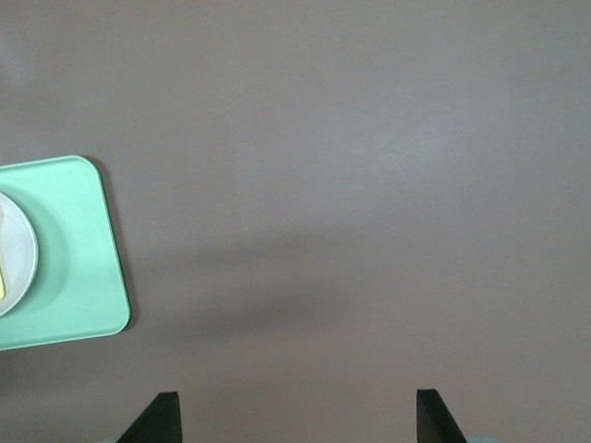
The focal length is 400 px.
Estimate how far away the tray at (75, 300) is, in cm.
58.8
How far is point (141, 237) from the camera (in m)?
0.58
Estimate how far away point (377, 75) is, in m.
0.55
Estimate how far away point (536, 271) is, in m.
0.58
